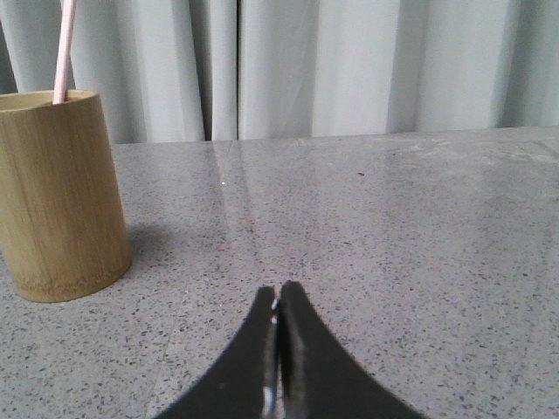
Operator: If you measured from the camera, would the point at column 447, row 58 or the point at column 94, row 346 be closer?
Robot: Of the point at column 447, row 58 and the point at column 94, row 346, the one in front from the camera's view is the point at column 94, row 346.
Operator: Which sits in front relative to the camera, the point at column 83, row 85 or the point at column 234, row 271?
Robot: In the comparison between the point at column 83, row 85 and the point at column 234, row 271, the closer to the camera is the point at column 234, row 271.
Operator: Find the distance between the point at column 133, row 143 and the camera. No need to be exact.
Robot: The point at column 133, row 143 is at a depth of 677 mm.
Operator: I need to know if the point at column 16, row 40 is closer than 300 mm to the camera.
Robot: no
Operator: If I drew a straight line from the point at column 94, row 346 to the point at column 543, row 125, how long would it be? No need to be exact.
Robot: distance from the point at column 94, row 346 to the point at column 543, row 125 is roughly 729 mm
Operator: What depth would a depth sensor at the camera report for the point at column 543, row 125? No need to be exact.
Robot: Along the camera's viewing axis, the point at column 543, row 125 is 700 mm out.
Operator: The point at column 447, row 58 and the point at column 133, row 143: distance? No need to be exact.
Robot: The direct distance between the point at column 447, row 58 and the point at column 133, row 143 works out to 503 mm.
